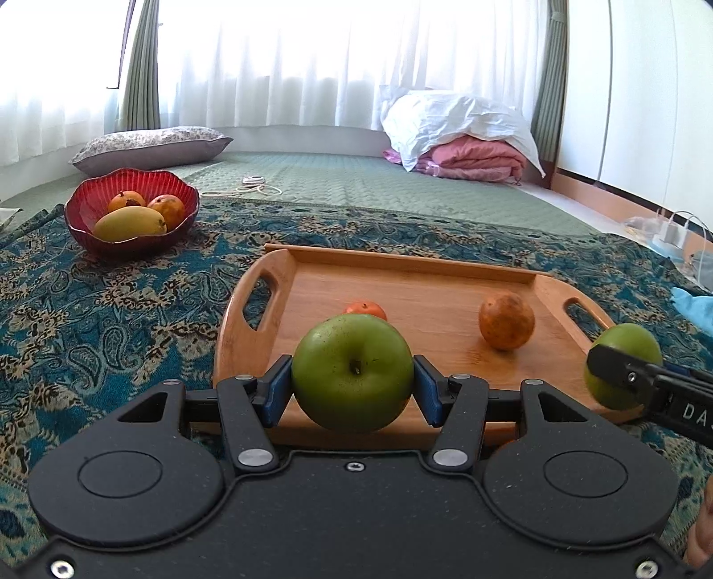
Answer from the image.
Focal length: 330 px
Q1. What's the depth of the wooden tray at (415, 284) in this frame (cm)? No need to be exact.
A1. It's about 37 cm away.

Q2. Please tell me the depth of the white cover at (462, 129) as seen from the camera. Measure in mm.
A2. 1273 mm from the camera.

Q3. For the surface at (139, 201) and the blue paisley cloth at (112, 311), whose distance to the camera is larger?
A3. I think the surface at (139, 201).

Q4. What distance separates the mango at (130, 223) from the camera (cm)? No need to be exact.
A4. About 36 cm from the camera.

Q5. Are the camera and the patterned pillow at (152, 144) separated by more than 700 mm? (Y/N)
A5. Y

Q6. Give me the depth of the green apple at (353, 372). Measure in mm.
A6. About 126 mm from the camera.

